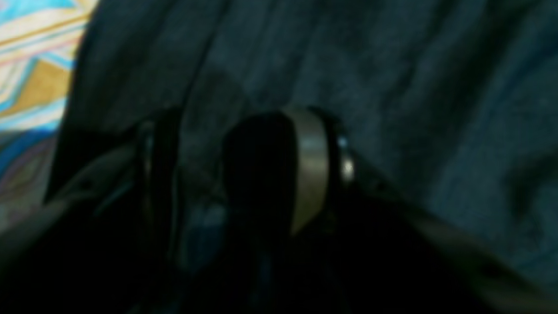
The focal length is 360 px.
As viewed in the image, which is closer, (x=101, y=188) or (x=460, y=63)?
(x=101, y=188)

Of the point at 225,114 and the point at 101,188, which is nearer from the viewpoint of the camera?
the point at 101,188

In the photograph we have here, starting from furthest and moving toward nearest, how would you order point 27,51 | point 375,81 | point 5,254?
point 375,81, point 27,51, point 5,254

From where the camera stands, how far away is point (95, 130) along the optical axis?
100 mm

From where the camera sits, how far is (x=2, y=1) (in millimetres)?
100

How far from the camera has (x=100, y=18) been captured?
0.348 feet

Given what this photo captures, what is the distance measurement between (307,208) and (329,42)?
6.3 cm

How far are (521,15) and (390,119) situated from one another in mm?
71

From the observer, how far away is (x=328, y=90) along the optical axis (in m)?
0.122

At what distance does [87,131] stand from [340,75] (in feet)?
0.270

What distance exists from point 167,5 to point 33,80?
1.84 inches

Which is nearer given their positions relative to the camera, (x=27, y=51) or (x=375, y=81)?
(x=27, y=51)

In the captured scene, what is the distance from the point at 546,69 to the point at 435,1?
0.054m

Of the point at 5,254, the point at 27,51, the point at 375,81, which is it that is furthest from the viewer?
the point at 375,81

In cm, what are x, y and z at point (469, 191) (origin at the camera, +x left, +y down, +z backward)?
(-6.6, 1.2, -13.5)

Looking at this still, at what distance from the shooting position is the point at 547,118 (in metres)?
0.150

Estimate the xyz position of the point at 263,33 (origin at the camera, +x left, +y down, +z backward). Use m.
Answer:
(0.005, -0.040, -0.116)

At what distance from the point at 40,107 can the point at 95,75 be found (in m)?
0.020

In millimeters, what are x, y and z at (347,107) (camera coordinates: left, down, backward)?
(-22, -17, -124)

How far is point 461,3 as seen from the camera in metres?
0.142

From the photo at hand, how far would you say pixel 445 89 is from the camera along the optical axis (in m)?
0.134

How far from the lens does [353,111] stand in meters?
0.124

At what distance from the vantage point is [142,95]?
0.339 feet
